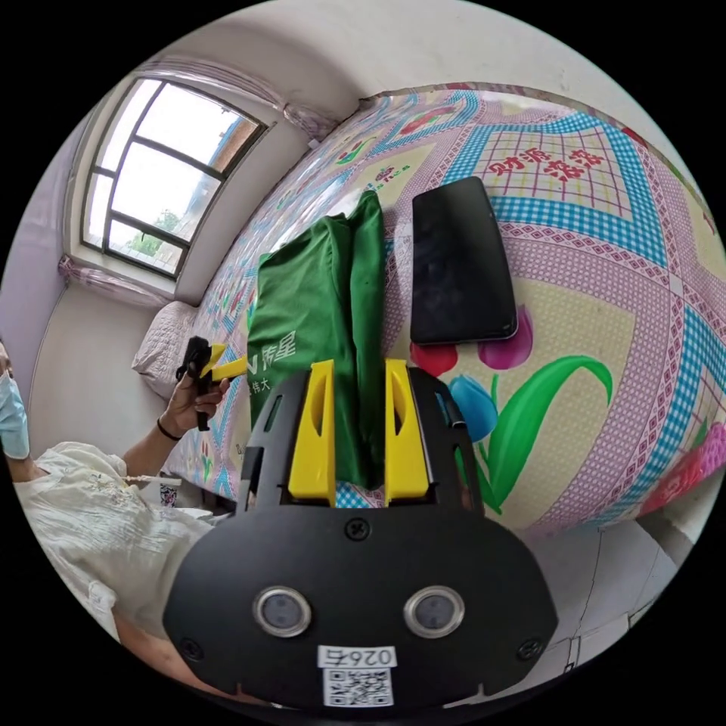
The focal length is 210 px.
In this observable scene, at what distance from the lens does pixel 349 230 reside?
322 millimetres

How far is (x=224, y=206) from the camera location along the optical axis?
5.770 feet

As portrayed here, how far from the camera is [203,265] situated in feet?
7.73

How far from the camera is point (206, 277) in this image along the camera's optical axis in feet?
8.39

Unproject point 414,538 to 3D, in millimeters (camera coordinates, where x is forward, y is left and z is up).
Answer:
(43, -13, -43)

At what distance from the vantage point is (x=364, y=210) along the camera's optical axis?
1.026 ft

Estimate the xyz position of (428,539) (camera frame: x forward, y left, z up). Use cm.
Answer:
(4.3, -1.7, -4.4)

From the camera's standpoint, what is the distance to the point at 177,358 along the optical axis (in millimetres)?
2470

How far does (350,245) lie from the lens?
31.0cm

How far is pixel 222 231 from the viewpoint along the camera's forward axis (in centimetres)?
203.6

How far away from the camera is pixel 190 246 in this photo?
215.8 centimetres
